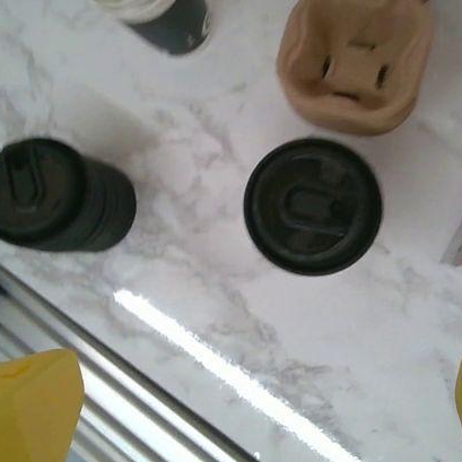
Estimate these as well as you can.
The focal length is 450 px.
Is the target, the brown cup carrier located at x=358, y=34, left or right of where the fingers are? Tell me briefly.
Pretty sure it's right.

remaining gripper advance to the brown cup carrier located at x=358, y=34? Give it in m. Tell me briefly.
Roughly 0.314 m ahead of the tips.

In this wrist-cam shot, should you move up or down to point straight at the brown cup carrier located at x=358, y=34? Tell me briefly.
Up.

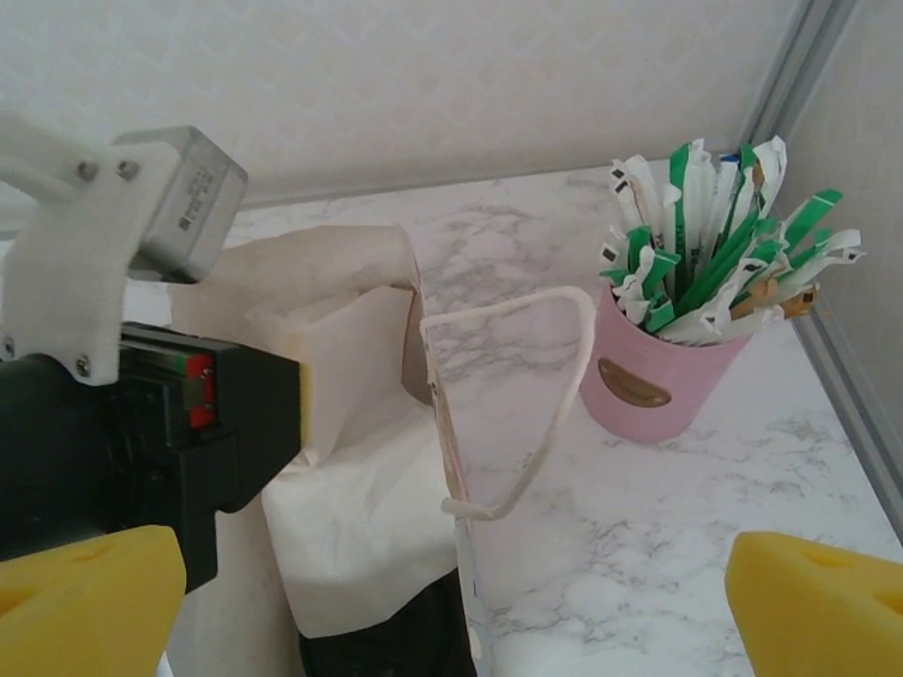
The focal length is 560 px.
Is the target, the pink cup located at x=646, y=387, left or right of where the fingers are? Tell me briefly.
Pretty sure it's right.

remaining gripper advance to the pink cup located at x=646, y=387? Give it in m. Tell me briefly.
Roughly 0.280 m ahead of the tips.

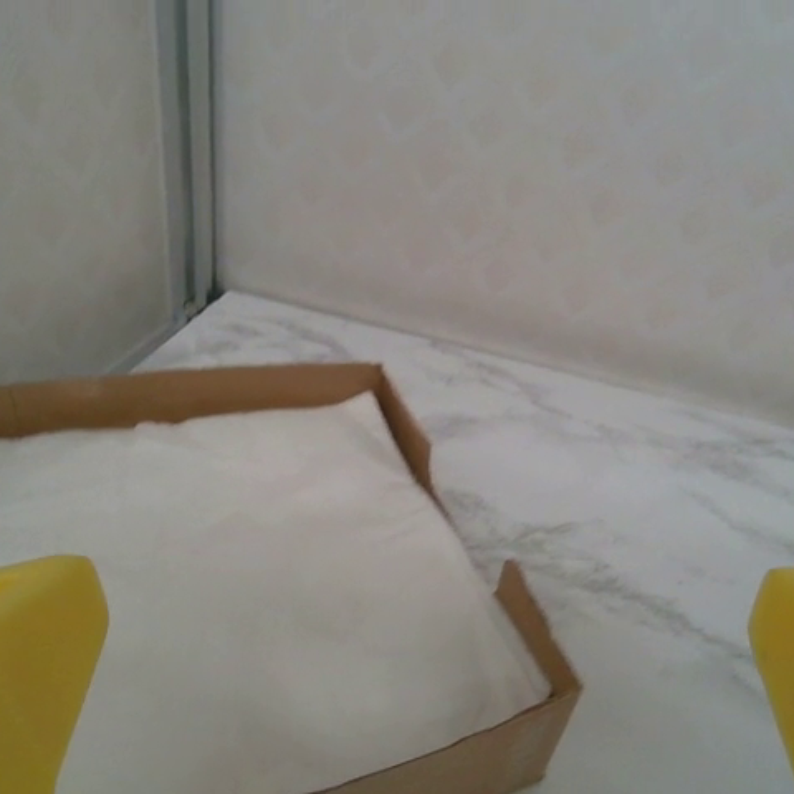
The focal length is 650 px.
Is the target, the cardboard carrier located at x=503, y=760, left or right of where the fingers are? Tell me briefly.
Pretty sure it's right.

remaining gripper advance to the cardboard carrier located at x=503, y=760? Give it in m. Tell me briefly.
Roughly 0.056 m ahead of the tips.

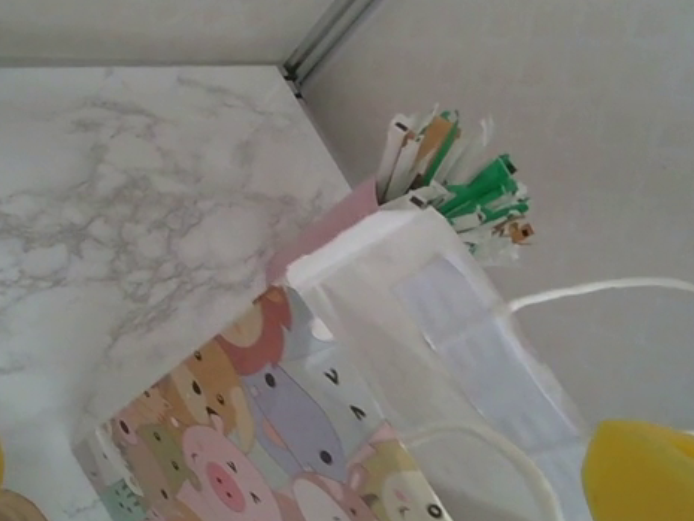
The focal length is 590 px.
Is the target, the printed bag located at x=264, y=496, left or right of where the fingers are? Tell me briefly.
Pretty sure it's left.

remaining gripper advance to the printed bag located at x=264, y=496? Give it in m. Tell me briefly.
Roughly 0.107 m ahead of the tips.

